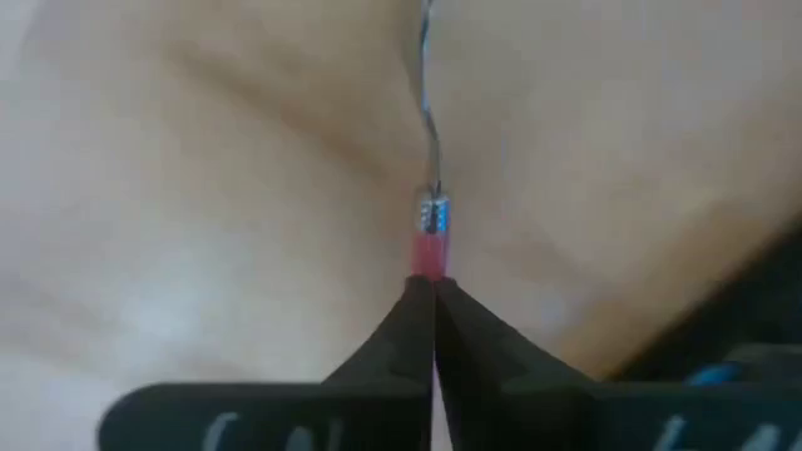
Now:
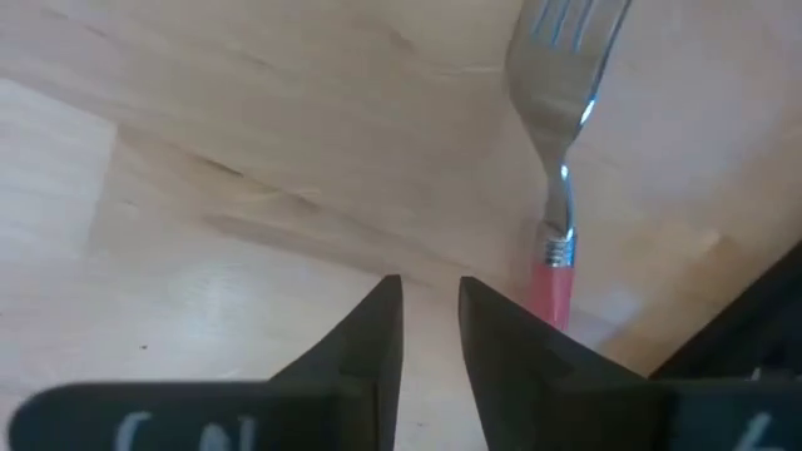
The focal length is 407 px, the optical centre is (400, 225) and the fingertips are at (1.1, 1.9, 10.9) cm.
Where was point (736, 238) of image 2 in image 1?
[739, 198]
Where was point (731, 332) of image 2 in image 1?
[720, 313]
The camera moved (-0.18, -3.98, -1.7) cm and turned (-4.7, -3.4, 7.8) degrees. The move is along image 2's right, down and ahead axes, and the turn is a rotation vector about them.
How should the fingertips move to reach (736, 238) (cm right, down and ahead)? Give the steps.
Match in image 1: (739, 198)
Lens distortion: small
Corrected for the turn = (739, 198) rotated by (4.7, 3.4, -7.8) degrees = (778, 111)
Parallax in y = 111 - 238 = -127 px
Pixels from centre = 111 - 225 = -114 px
Depth = (focal length * move down - pixels from centre * move ahead) / parallax = (407 * (-3.98) - (-114) * (-1.7)) / (-127) = (-1619.86 - 193.8) / (-127) = -1813.66 / (-127) = 14.3 cm
Right of the camera ~ 12.0 cm
Down from the camera ~ 0.5 cm
Offset = (right, down, depth) - fingertips = (12.0, 0.5, 14.3) - (1.1, 1.9, 10.9) = (10.9, -1.4, 3.4) cm
Between the fingers? no
